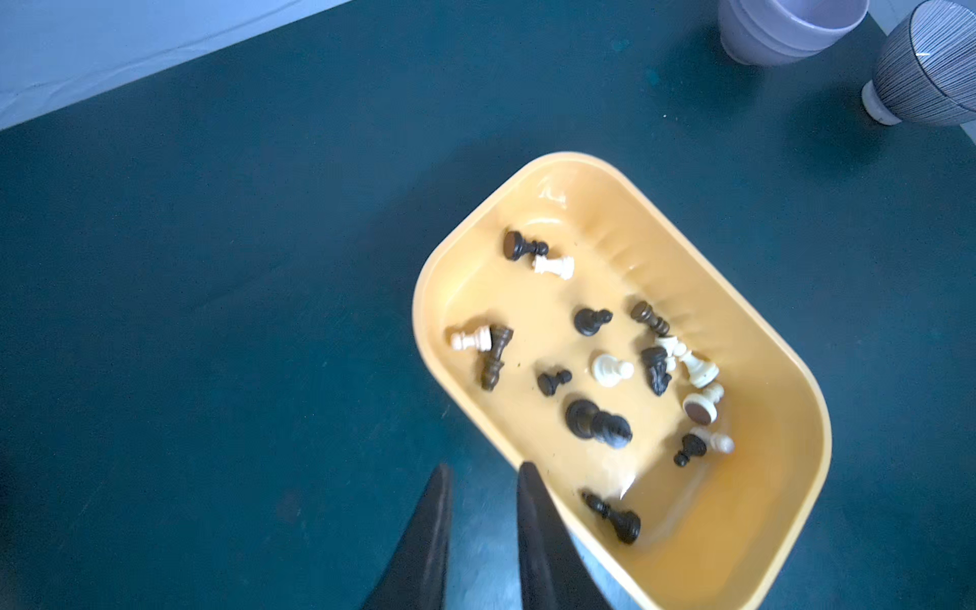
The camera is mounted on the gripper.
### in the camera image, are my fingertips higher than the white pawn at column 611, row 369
No.

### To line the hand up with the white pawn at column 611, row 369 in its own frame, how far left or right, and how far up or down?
8.8 cm to the right and 6.0 cm down.

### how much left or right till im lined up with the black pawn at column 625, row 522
9.3 cm to the right.

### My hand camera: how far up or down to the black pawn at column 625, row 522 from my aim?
13.6 cm down.

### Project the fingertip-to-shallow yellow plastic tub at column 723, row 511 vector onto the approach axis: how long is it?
7.3 cm.

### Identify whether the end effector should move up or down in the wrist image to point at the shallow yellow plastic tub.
Down.

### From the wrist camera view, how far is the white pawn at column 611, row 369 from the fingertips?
16.5 cm.

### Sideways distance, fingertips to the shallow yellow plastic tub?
15.2 cm to the right.

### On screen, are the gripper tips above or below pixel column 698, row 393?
Below.

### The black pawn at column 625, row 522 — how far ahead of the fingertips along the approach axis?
7.5 cm.

